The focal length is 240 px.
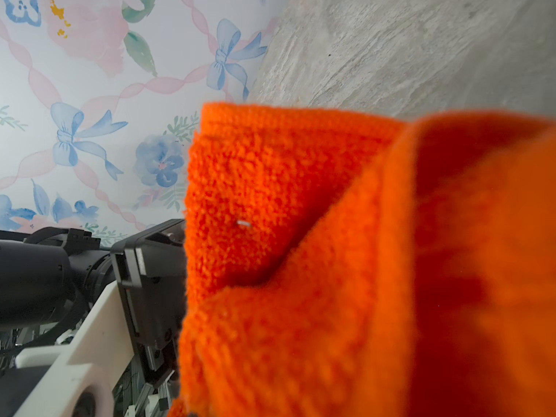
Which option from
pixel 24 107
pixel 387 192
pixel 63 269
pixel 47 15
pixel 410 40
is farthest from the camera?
pixel 24 107

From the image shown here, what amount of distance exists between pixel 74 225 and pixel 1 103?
318 millimetres

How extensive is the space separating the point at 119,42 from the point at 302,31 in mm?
378

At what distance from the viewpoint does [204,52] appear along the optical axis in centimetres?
57.1

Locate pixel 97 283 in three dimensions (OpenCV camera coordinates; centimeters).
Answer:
(-13.9, 5.4, 16.8)

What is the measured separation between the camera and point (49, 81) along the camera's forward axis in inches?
17.23

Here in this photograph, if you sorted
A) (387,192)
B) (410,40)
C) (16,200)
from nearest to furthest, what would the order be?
(387,192) → (410,40) → (16,200)

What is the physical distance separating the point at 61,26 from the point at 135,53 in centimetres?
13.3

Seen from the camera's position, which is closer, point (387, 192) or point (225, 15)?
point (387, 192)

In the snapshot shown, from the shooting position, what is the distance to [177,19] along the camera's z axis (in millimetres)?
513

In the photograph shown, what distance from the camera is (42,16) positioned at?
392 mm

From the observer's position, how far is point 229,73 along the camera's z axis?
62.4cm

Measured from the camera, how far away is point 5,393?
0.07 meters

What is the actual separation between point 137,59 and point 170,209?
1.286 ft

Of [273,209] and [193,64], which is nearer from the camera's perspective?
[273,209]

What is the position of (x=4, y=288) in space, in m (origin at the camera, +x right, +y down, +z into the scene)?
(-0.171, 0.047, 0.126)

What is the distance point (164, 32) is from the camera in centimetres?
51.1

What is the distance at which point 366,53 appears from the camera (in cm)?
37.2

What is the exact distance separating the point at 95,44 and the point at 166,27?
5.94 inches

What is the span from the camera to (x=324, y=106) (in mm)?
417

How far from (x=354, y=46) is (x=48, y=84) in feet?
1.93

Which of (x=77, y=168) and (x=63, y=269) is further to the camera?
(x=77, y=168)

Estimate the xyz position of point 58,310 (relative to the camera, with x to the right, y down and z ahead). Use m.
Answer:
(-0.166, 0.072, 0.159)
